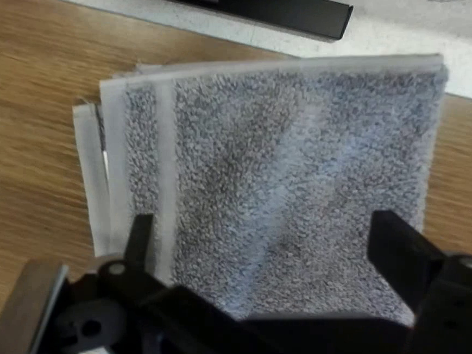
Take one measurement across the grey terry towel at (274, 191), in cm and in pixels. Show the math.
Real span ≈ 17.3 cm
Edges: (108, 195), (426, 188)
Apparent span = √((426 − 108)² + (195 − 188)²) = 318 px
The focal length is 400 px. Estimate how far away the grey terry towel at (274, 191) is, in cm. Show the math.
Depth = focal length × real span ÷ apparent span = 400 × 17.3 ÷ 318 = 21.8 cm
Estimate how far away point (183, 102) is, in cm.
21.1
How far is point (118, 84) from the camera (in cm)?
21.0
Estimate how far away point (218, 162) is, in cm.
21.8
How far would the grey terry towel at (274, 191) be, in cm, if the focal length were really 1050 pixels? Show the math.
Depth = focal length × real span ÷ apparent span = 1050 × 17.3 ÷ 318 = 57.1 cm
